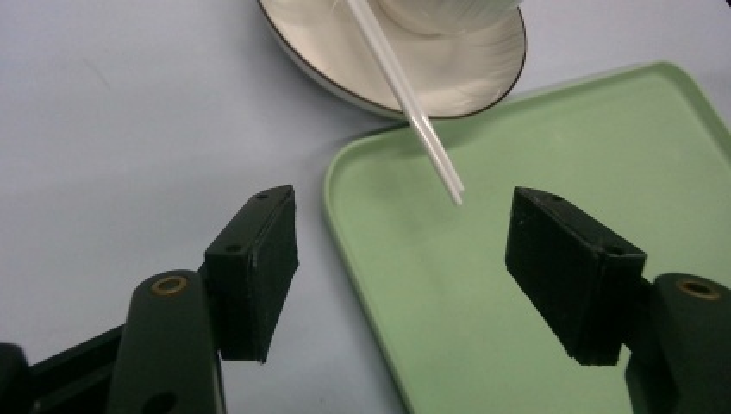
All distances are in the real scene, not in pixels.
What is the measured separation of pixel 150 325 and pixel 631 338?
8.7cm

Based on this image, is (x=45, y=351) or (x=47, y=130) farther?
(x=47, y=130)

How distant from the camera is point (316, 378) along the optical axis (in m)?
0.169

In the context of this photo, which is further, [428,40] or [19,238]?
[428,40]

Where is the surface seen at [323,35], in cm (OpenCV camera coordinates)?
(-2.6, -10.3, 22.5)

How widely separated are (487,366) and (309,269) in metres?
0.105

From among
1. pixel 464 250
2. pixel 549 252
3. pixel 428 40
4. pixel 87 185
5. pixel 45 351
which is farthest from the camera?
pixel 428 40

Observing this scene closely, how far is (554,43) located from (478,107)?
15.7cm

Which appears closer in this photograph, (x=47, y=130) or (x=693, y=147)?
(x=47, y=130)

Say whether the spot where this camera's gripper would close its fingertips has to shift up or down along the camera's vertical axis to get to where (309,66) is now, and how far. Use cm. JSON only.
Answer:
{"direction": "up", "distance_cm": 7.2}

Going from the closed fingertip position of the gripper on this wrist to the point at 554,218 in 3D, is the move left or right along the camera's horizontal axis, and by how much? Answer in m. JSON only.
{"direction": "right", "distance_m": 0.033}

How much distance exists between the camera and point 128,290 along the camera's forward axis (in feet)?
0.515

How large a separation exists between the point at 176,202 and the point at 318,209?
0.067 m

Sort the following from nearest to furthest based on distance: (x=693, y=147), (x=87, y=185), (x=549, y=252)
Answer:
(x=549, y=252) → (x=87, y=185) → (x=693, y=147)

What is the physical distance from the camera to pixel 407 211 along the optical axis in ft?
0.683

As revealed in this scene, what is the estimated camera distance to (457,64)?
25.1 cm

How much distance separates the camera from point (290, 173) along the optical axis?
0.197 metres

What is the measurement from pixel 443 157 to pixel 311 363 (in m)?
0.116

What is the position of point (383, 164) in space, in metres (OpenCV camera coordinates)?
(0.010, -0.024, 0.212)

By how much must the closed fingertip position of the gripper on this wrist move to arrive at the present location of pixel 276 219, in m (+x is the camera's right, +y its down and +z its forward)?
(-0.030, 0.001, -0.025)

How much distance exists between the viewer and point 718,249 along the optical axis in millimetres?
290

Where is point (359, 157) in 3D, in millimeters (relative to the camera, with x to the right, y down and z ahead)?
(-3, -27, 206)

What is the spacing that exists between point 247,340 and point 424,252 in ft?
0.463

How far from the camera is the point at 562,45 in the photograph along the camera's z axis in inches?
12.47

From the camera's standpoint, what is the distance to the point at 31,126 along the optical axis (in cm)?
16.5

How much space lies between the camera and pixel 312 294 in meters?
0.180

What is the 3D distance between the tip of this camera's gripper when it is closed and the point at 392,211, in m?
0.094
